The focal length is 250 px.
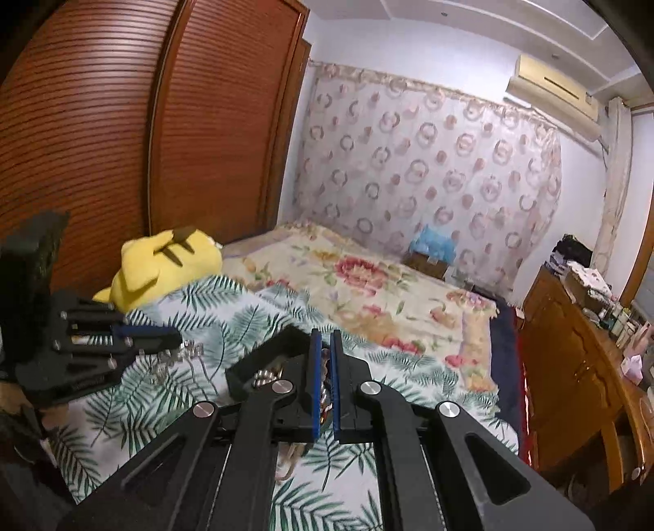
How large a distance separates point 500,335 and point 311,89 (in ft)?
7.868

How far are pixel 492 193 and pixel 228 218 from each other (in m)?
1.881

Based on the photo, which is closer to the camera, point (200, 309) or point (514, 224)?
point (200, 309)

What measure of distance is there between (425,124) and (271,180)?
1.308 metres

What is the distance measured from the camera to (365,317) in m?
0.940

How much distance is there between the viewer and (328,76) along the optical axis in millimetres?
1744

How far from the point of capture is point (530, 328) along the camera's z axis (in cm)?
143.3

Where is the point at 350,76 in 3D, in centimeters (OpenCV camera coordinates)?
(21.2, -173.7, 167.8)

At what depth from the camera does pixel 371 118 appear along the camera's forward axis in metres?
1.776

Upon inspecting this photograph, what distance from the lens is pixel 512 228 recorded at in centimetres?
157.4

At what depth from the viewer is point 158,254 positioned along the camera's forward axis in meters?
0.640

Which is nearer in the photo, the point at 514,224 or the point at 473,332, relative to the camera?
the point at 473,332

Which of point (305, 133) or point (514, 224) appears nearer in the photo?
point (514, 224)

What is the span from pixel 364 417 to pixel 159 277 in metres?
0.721

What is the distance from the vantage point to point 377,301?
1.073 meters

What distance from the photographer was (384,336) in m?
0.869

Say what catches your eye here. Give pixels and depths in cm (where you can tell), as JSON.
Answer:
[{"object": "box", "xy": [265, 360], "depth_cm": 33.3}, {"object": "louvred wardrobe", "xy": [122, 123]}, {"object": "beaded necklace", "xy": [325, 392]}, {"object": "sparkling chain", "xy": [180, 355]}]

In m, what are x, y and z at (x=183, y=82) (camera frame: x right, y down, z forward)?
(-0.520, -0.707, 0.601)
